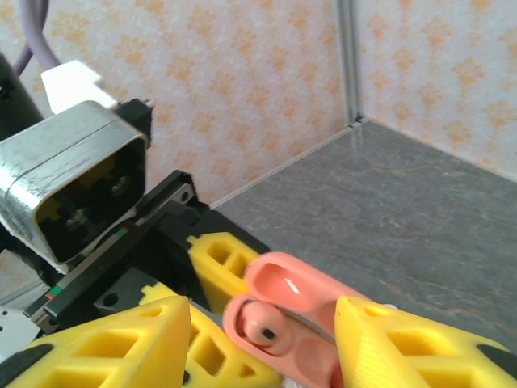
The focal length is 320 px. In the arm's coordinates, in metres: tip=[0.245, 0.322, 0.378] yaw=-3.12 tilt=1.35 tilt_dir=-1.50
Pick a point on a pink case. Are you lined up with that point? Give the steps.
Pink case: at (280, 280)
Spot straight below the gripper: (287, 361)
Error right in the image ≈ 0.002 m
Error up in the image ≈ 0.027 m
Image right, in the arm's axes = (cos(yaw), sin(yaw)) = (cos(-3.12), sin(-3.12)) = (-1.000, -0.022)
Image up, in the arm's axes = (-sin(yaw), cos(yaw)) = (0.022, -1.000)
Move = error right · image right + error up · image up = 0.002 · (-1.000, -0.022) + 0.027 · (0.022, -1.000) = (-0.001, -0.027) m
Goal = tip + move = (0.245, 0.322) + (-0.001, -0.027) = (0.244, 0.295) m
Distance to move = √((-0.001)² + (-0.027)²) = 0.027 m
Lined up (within 0.02 m)? 0.027 ≥ 0.02, so no
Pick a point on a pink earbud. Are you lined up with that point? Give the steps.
Pink earbud: at (266, 329)
Spot straight below the gripper: (287, 361)
Error right in the image ≈ -0.005 m
Error up in the image ≈ 0.008 m
Image right, in the arm's axes = (cos(yaw), sin(yaw)) = (cos(-3.12), sin(-3.12)) = (-1.000, -0.022)
Image up, in the arm's axes = (-sin(yaw), cos(yaw)) = (0.022, -1.000)
Move = error right · image right + error up · image up = -0.005 · (-1.000, -0.022) + 0.008 · (0.022, -1.000) = (0.005, -0.008) m
Goal = tip + move = (0.245, 0.322) + (0.005, -0.008) = (0.250, 0.314) m
Distance to move = √(0.005² + (-0.008)²) = 0.009 m
Lined up (within 0.02 m)? 0.009 < 0.02, so yes
